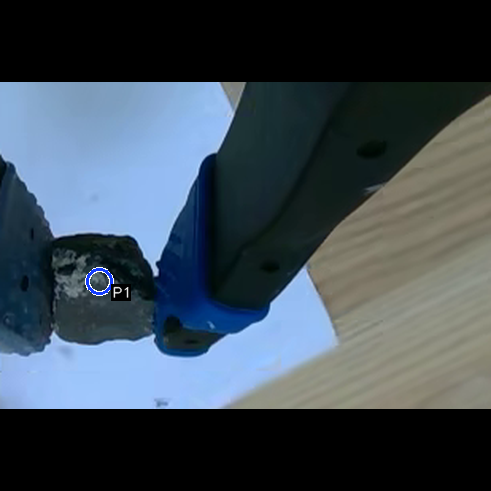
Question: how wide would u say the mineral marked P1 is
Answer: 22 mm

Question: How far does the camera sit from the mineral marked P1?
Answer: 133 mm

